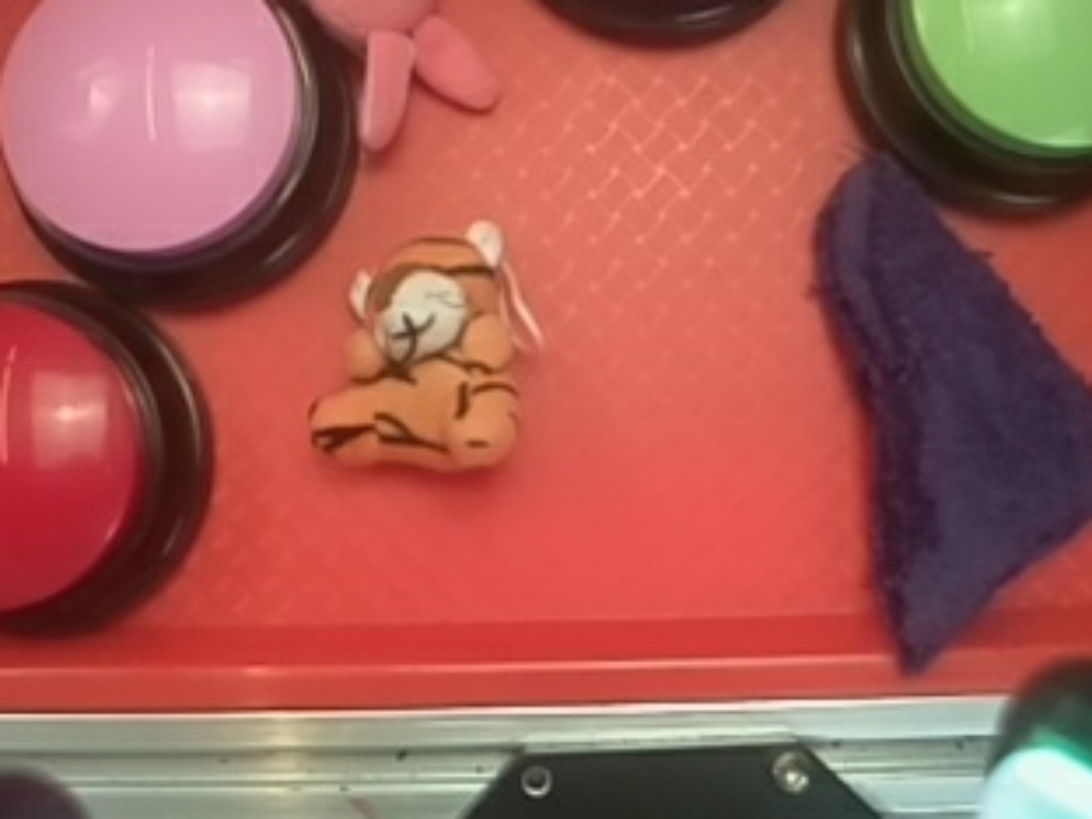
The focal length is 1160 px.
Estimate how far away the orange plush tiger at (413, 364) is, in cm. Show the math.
Actual span ≈ 5.1 cm
Edge pixels: (413, 243), (413, 463)
Apparent span = 463 - 243 = 220 px
Depth = focal length · actual span / apparent span = 1160 · 5.1 / 220 = 26.9 cm
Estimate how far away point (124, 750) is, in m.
0.278
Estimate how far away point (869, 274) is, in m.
0.276
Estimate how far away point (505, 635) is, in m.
0.283
